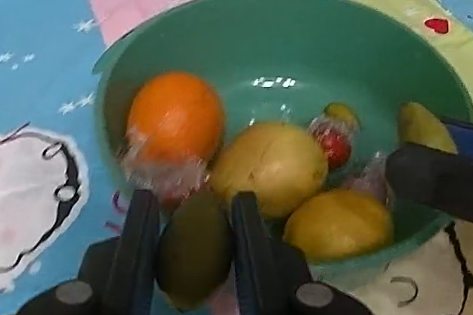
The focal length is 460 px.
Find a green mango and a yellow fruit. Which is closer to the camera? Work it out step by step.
Green mango: pixel (195, 251), depth ≈ 10.4 cm
Yellow fruit: pixel (340, 224), depth ≈ 20.8 cm
Depths: 10.4 < 20.8
Closer to the camera: green mango
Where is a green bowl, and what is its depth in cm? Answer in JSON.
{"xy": [278, 18], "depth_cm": 31.7}
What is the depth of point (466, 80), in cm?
36.3
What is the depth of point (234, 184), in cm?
23.6
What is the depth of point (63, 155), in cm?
29.8
